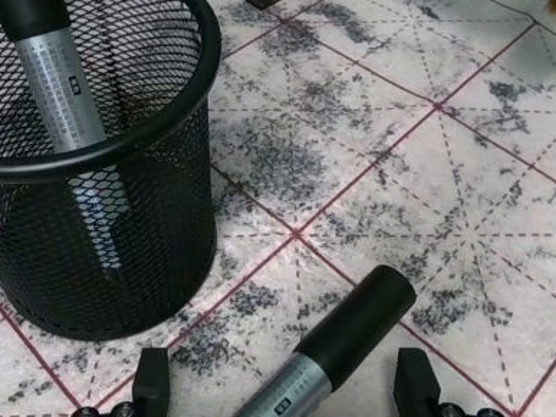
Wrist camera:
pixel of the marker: (302,383)
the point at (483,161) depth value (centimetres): 25.3
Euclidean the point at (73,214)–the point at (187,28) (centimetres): 6.6
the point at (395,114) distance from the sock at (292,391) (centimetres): no sock in this image
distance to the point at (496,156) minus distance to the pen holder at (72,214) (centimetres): 11.3
